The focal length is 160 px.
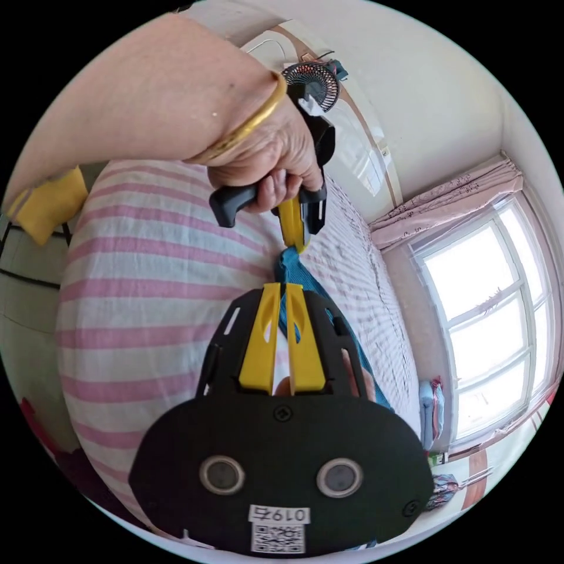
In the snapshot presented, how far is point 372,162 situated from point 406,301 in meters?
2.02

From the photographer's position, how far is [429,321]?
1.92 meters

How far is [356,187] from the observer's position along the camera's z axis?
1.74m

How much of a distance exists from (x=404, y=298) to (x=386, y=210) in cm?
141.8

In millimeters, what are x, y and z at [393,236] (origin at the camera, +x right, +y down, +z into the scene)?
(1714, -794, 2210)

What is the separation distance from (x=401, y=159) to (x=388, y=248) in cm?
140.0

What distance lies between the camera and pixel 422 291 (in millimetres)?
2060

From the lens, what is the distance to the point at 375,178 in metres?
1.64

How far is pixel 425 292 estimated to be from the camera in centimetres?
208.4

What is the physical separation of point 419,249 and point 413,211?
0.73 metres

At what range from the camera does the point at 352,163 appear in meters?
1.37

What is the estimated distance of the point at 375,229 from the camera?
7.321 feet

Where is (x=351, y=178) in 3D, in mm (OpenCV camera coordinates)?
(768, -1245, 1570)

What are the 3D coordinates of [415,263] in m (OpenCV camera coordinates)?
(2.164, -0.385, 2.209)

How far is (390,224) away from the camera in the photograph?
6.821 feet

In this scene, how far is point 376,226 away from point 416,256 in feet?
3.08

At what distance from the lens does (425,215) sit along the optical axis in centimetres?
176.1
